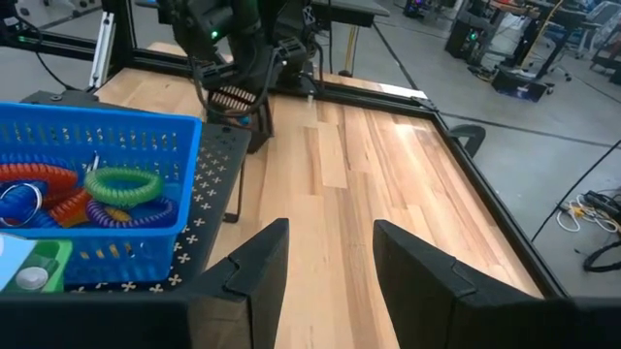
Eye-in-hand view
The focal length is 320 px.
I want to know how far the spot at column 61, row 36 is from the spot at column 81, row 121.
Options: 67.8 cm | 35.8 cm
67.8 cm
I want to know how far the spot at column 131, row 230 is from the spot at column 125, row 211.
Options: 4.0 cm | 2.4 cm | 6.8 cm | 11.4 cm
6.8 cm
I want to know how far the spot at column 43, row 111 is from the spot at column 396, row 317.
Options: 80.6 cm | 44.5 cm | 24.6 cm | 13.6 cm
24.6 cm
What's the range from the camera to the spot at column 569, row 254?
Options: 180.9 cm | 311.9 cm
180.9 cm
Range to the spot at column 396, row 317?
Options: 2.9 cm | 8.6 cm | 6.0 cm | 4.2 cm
8.6 cm
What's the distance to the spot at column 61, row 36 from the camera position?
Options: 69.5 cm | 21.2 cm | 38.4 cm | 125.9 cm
69.5 cm
